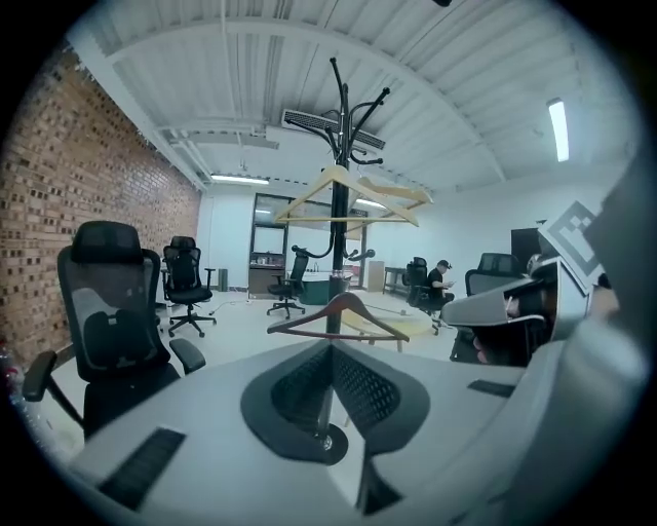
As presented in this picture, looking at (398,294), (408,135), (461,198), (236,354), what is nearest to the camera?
(236,354)

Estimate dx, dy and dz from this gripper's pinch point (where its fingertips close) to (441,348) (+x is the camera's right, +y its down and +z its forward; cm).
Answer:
(248.2, 195.0, 269.1)

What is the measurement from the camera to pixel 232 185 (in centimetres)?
600.3

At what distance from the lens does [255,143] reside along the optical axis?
357.8 centimetres

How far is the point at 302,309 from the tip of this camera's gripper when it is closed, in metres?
4.873

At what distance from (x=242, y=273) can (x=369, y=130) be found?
6.932 metres

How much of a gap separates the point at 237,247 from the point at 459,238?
9.208 m

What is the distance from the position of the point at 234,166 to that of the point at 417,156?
6.533 m

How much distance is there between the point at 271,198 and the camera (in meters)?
7.076

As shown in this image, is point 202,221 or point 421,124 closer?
point 421,124

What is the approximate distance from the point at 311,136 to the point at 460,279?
6.864m

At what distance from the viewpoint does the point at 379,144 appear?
3250 millimetres

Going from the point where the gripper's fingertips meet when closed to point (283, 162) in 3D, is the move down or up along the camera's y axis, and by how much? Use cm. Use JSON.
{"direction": "up", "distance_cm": 354.5}

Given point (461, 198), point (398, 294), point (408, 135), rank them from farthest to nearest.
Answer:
point (398, 294) > point (461, 198) > point (408, 135)

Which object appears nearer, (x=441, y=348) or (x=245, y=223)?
(x=441, y=348)

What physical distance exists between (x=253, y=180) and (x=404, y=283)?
624.6 cm

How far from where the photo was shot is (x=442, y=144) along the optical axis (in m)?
3.224

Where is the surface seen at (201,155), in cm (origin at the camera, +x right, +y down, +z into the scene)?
(-403.2, -325.5, 354.5)

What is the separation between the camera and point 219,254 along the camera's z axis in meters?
5.900

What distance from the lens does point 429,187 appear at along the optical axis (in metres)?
5.907

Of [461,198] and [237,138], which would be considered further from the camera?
[461,198]

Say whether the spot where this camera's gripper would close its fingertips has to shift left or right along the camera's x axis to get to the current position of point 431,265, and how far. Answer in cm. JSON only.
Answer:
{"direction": "right", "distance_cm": 454.1}

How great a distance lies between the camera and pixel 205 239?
5.642m

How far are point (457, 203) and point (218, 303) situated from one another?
31.884 ft

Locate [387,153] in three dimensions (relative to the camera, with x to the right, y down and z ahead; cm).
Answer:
(177.3, -330.4, 419.6)

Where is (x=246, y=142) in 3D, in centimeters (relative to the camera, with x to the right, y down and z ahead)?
(-235.0, -329.6, 349.6)

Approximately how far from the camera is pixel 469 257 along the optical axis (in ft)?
15.654
